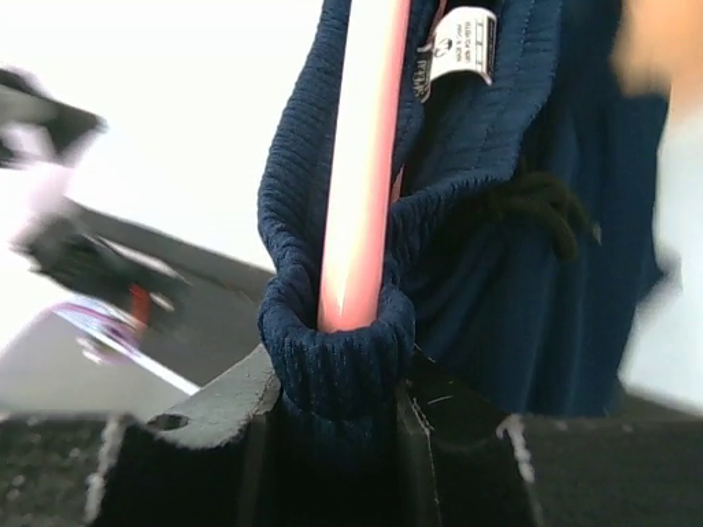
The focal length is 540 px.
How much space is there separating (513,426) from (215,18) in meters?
1.005

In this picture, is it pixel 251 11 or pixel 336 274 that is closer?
pixel 336 274

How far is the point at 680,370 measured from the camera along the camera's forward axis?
1.347 feet

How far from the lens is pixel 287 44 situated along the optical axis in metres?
0.786

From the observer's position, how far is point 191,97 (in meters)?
0.864

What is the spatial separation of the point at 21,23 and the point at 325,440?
0.975 metres

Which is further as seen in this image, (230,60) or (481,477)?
(230,60)

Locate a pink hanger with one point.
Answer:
(365,133)

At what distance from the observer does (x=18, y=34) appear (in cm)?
81.8

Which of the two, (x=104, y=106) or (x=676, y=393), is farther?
(x=104, y=106)

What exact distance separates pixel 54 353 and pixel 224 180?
1.252 ft

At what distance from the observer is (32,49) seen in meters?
0.837

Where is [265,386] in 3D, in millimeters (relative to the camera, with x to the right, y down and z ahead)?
(-15, 21, 92)

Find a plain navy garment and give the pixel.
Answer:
[517,133]

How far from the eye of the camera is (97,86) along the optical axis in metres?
0.928

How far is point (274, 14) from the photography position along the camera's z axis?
82.6 centimetres

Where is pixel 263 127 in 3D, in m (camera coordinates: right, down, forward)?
(-0.123, -0.190, 0.746)

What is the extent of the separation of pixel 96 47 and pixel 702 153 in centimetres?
91.1

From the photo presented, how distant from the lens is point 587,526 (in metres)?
0.030
